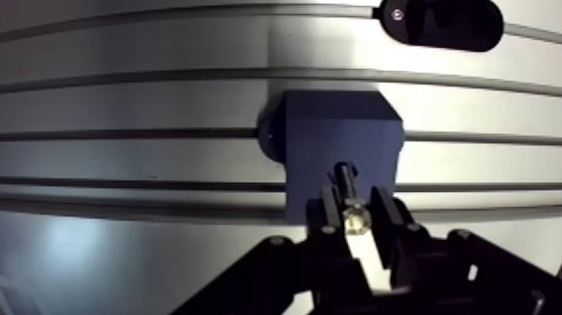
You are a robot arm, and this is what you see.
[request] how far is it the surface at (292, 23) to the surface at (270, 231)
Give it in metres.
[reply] Approximately 0.179 metres.
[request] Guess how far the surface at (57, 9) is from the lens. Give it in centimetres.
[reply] Somewhere near 27.3 centimetres.
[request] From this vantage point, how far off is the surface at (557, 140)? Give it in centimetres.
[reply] Roughly 31.7 centimetres.
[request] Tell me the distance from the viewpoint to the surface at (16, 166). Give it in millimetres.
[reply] 337 millimetres or so.
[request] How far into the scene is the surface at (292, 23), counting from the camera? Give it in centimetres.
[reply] Depth: 28.1 centimetres.
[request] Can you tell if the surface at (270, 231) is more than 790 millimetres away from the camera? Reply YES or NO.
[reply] NO
